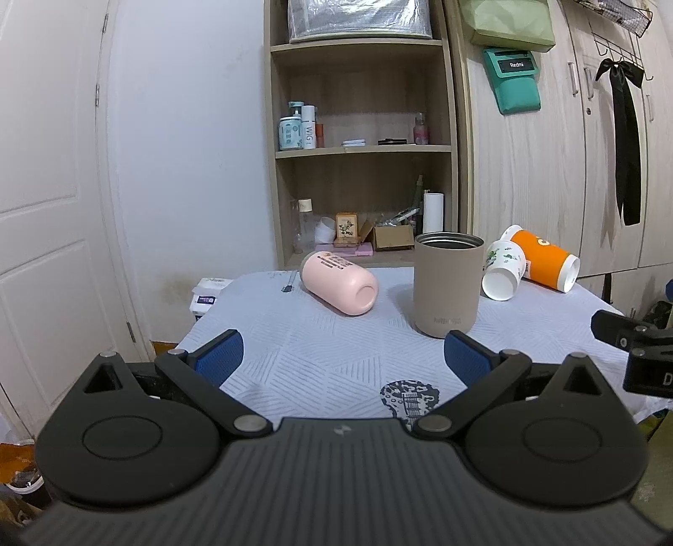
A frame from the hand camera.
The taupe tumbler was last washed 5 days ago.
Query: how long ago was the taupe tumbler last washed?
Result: 5 days ago
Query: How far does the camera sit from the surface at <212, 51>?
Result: Around 0.993 metres.
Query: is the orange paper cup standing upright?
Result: no, on its side
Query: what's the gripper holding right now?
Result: nothing
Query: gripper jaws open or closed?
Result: open
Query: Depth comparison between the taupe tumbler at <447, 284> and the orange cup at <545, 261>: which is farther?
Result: The orange cup.
